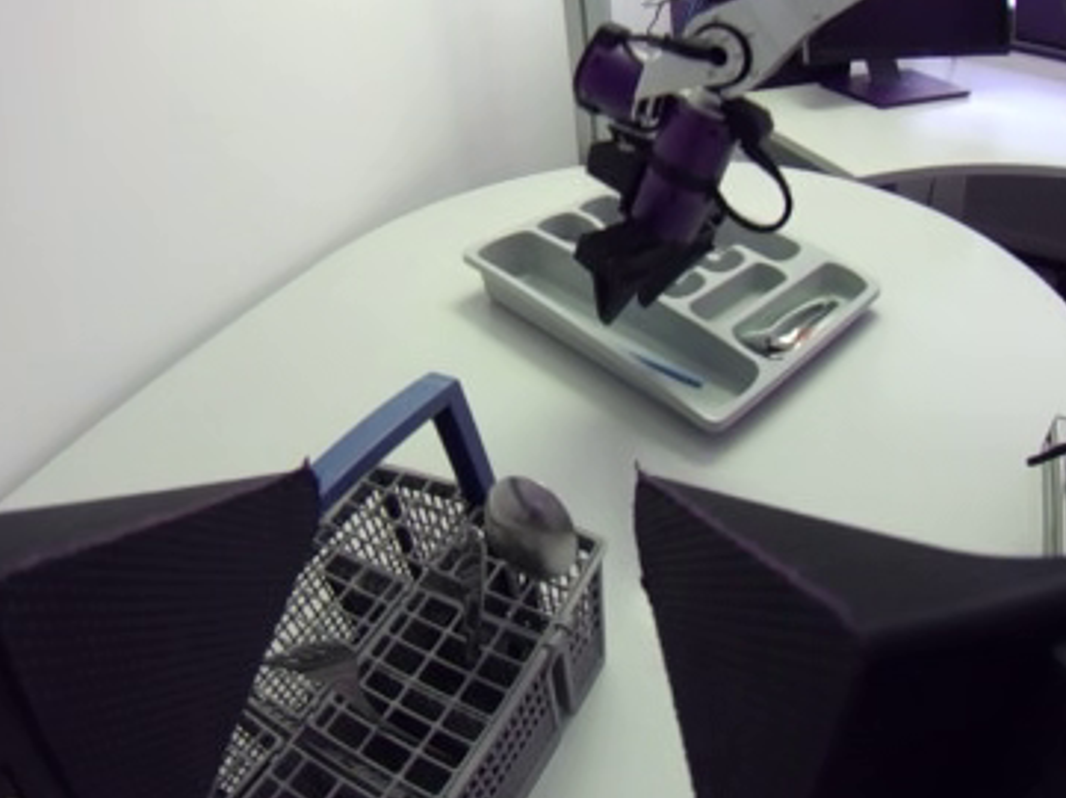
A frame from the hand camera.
Edge to edge, how wide is the spoon near <530, 521>? -> ~4.1 cm
Camera distance of the spoon near <530, 521>? -> ~24.4 cm
